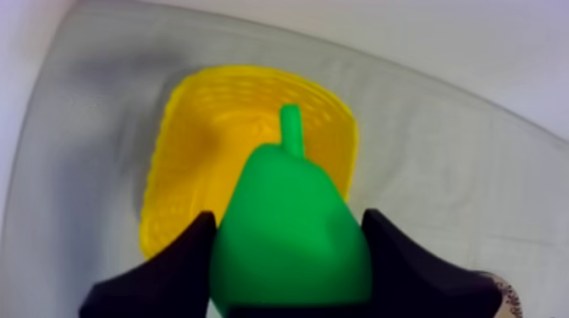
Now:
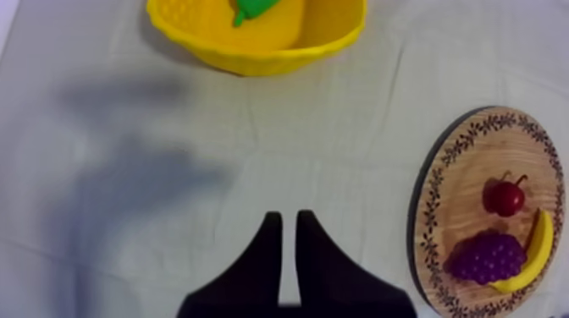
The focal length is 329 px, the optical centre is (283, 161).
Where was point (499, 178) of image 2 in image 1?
out of view
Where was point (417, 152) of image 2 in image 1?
out of view
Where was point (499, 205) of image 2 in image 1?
out of view
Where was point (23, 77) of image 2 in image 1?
[30, 218]
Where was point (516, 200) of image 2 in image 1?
out of view
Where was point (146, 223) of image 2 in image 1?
out of view
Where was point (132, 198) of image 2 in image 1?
out of view
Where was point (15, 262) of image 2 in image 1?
out of view
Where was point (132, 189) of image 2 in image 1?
out of view
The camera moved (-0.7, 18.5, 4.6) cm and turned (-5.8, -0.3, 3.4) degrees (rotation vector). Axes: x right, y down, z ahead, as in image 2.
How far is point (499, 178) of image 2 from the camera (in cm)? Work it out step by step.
Match in image 1: out of view, so can't triangulate
Depth ≈ 39.8 cm
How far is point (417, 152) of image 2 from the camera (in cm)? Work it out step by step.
Match in image 1: out of view, so can't triangulate
Depth ≈ 39.0 cm
